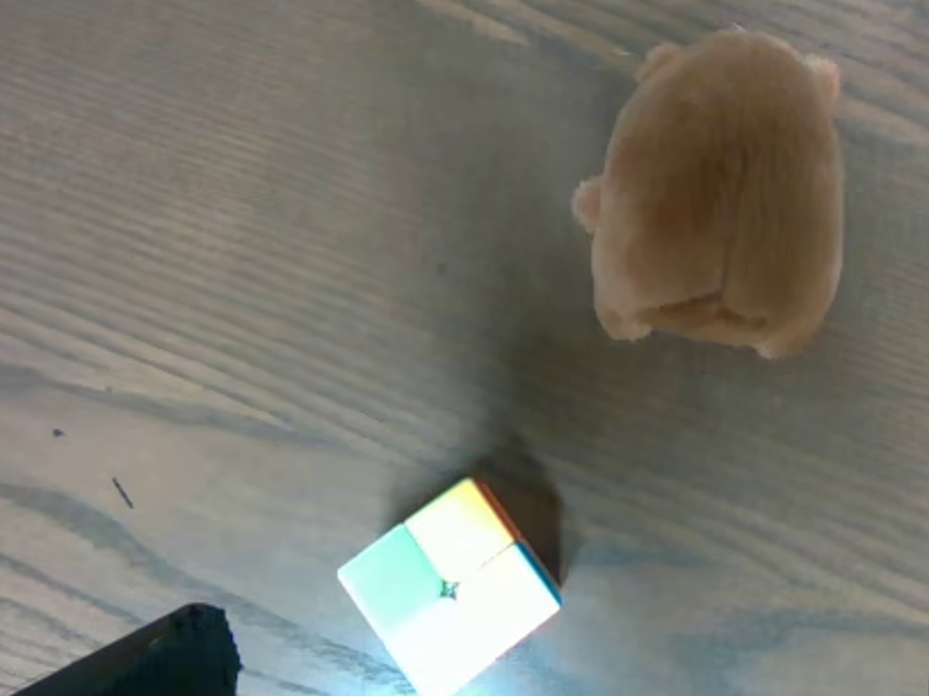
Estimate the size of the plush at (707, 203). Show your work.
True size ≈ 9.7 cm
Endpoints: (707, 37), (707, 338)
Apparent size = 338 - 37 = 301 px
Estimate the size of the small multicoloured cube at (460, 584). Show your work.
True size ≈ 5.0 cm
Endpoints: (383, 639), (523, 541)
Apparent size = sqrt((523 - 383)^2 + (639 - 541)^2) = 171 px
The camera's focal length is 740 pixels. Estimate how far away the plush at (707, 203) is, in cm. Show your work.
Distance = focal length * true size / apparent size = 740 * 9.7 / 301 = 23.8 cm
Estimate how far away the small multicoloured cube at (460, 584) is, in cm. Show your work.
Distance = focal length * true size / apparent size = 740 * 5.0 / 171 = 21.6 cm
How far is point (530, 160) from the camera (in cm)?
30.3
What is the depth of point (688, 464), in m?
0.283
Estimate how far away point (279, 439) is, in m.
0.281
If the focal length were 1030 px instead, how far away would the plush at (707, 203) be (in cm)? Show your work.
Distance = focal length * true size / apparent size = 1030 * 9.7 / 301 = 33.2 cm
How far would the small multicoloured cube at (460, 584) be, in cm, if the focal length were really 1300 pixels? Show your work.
Distance = focal length * true size / apparent size = 1300 * 5.0 / 171 = 38.0 cm
